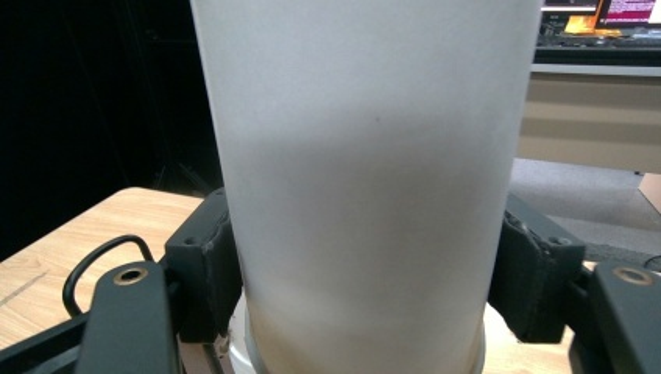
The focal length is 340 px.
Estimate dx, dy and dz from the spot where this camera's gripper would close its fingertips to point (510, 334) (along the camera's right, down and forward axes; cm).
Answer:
(16.6, 13.3, 21.1)

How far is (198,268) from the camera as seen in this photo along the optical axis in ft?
0.228

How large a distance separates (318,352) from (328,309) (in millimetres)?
13

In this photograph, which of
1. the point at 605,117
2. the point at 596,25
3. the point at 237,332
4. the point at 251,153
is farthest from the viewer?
the point at 596,25

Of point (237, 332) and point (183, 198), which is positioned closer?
point (237, 332)

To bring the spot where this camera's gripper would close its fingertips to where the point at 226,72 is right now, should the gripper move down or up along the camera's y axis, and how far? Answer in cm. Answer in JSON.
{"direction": "up", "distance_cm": 2.6}

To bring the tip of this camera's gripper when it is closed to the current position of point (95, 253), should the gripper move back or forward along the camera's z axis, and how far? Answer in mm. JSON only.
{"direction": "forward", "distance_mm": 134}

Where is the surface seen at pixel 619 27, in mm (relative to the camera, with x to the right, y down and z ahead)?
(1176, -649, 1361)

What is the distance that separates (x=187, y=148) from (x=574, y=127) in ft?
5.110

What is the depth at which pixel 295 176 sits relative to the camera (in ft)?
0.173

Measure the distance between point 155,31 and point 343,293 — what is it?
57.72 inches

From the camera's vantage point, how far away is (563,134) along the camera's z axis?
1.290 m

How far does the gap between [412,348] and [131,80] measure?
1510mm

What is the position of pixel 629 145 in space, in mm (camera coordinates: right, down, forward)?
(1108, -155, 1238)

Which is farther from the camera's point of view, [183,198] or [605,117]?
[605,117]

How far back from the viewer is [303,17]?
4.3 cm

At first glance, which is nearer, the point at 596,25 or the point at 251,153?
the point at 251,153

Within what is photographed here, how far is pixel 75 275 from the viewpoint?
22.9 centimetres

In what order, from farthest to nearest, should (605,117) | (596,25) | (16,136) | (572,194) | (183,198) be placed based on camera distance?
(572,194), (596,25), (605,117), (16,136), (183,198)

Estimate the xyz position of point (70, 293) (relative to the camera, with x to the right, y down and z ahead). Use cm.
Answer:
(-17.2, 7.1, 22.4)

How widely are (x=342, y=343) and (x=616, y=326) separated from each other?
0.046 m

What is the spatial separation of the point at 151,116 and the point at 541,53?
134.7cm

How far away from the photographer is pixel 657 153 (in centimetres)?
122.4

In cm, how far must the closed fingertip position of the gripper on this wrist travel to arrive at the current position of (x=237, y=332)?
11.9

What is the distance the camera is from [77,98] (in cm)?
112.7

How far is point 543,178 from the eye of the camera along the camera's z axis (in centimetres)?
190.3

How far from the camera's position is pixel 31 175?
1.038 meters
